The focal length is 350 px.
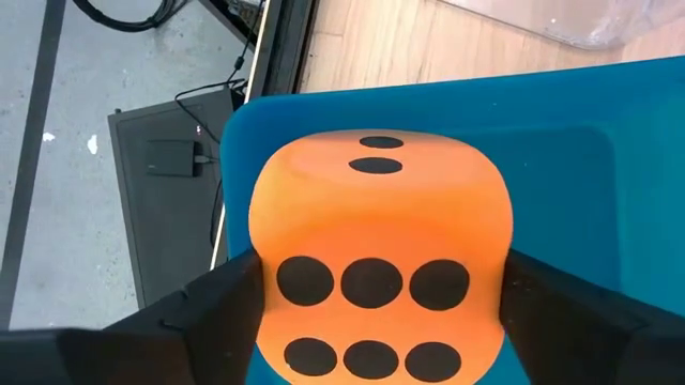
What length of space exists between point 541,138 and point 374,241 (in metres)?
0.134

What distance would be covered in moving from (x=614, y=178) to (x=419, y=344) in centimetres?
14.6

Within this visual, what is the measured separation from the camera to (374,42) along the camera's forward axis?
18.6cm

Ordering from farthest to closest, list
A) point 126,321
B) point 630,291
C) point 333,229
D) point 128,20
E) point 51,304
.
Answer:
point 51,304 > point 128,20 > point 630,291 > point 333,229 > point 126,321

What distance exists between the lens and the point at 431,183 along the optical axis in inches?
3.42

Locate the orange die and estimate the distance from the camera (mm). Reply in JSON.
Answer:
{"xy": [377, 257], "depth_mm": 87}

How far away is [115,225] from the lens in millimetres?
1161

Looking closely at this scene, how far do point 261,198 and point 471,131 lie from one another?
5.04 inches

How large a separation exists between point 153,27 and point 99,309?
3.151 feet

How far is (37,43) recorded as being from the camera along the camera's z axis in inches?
46.38

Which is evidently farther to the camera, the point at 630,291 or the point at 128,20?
the point at 128,20

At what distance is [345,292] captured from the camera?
0.296 feet

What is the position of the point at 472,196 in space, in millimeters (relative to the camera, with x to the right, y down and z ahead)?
(31, 0, 85)

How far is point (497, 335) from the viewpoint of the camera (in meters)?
0.093

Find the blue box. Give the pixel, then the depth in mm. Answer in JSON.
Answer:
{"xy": [557, 139], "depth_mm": 174}

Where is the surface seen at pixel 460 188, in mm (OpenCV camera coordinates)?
(28, -2, 85)

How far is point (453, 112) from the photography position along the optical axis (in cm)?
15.3

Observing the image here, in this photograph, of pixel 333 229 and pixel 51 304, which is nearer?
pixel 333 229

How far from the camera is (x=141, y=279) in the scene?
0.625 metres
